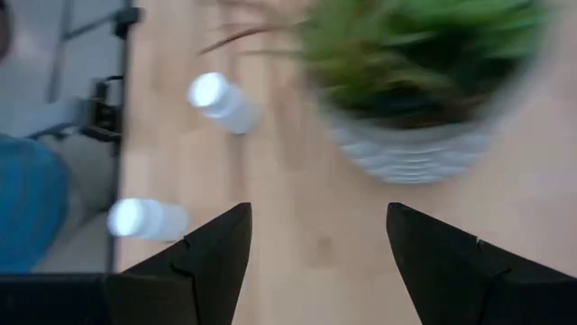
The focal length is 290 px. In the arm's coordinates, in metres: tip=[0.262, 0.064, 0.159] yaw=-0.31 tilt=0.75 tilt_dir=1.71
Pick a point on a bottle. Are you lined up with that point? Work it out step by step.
Bottle: at (215, 96)
Spot straight below the gripper: (374, 239)
Error right in the image ≈ -0.125 m
Error up in the image ≈ 0.129 m
Image right, in the arm's axes = (cos(yaw), sin(yaw)) = (cos(-0.31), sin(-0.31)) = (0.952, -0.305)
Image up, in the arm's axes = (-sin(yaw), cos(yaw)) = (0.305, 0.952)
Move = error right × image right + error up × image up = -0.125 × (0.952, -0.305) + 0.129 × (0.305, 0.952) = (-0.080, 0.161) m
New position = tip + move = (0.262, 0.064) + (-0.080, 0.161) = (0.182, 0.225) m
Distance to move = √((-0.080)² + 0.161²) = 0.180 m
Lined up (within 0.02 m)? 0.180 ≥ 0.02, so no
